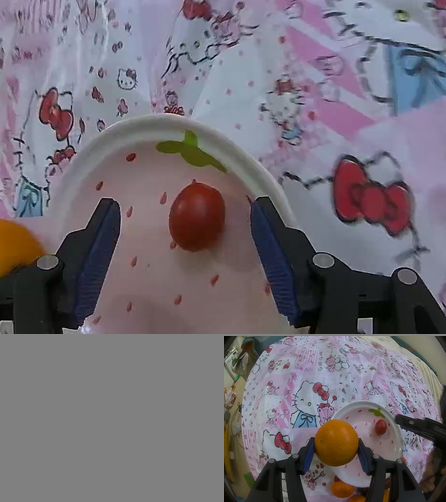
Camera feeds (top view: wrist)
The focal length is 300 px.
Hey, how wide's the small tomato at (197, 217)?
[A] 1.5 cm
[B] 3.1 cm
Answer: [B]
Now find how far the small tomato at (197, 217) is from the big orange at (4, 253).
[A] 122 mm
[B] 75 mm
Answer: [A]
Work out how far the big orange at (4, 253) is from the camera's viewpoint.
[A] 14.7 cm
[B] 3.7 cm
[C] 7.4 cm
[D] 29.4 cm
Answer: [A]
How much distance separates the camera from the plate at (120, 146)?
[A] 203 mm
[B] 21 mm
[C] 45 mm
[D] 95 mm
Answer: [A]
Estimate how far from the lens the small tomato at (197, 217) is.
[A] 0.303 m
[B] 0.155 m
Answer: [B]
